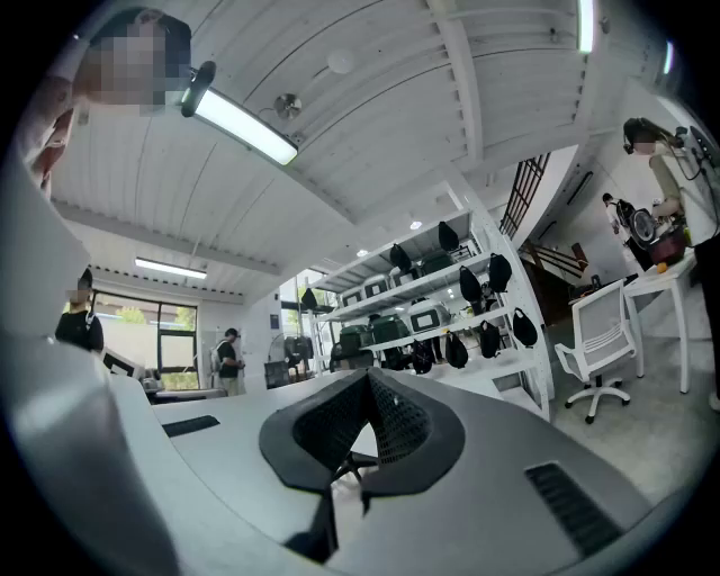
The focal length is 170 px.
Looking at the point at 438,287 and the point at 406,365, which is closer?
the point at 438,287

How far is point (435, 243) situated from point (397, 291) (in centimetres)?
71.1

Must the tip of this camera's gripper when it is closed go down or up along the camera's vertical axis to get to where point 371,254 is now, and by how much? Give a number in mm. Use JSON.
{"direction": "up", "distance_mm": 375}

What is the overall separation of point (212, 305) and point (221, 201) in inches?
122.63

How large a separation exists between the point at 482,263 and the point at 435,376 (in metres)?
1.016

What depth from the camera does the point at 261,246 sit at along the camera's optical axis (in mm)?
2608

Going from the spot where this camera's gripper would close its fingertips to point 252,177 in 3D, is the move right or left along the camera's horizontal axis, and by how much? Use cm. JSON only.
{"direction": "left", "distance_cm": 123.7}

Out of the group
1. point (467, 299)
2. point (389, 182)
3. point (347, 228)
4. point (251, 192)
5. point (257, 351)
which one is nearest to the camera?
point (467, 299)

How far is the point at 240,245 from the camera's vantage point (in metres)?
2.415

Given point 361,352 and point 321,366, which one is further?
point 321,366

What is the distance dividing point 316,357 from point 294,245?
6.482ft

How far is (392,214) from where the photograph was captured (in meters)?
2.270

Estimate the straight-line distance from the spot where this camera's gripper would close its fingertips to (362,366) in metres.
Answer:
1.365

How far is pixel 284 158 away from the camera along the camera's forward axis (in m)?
1.124

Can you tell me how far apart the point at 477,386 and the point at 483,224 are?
45.56 inches

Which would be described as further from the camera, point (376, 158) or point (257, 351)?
point (257, 351)

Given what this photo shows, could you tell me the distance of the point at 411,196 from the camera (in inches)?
80.94

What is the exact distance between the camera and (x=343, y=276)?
194.1cm

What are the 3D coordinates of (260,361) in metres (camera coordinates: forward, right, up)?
(3.922, -2.821, -1.971)

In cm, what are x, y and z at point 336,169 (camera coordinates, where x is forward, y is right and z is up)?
(171.6, -33.6, 136.5)

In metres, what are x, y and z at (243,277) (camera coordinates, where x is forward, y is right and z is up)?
(3.338, -2.745, 0.238)

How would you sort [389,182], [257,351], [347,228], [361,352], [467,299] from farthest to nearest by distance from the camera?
[257,351] > [347,228] > [389,182] > [361,352] > [467,299]

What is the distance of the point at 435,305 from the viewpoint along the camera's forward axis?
1.309 meters

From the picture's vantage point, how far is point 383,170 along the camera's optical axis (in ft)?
6.075

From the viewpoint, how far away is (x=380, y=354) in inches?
91.26

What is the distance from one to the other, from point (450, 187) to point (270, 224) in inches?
97.31

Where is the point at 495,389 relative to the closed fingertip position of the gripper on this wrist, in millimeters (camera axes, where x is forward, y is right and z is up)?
(553, 658, -461)
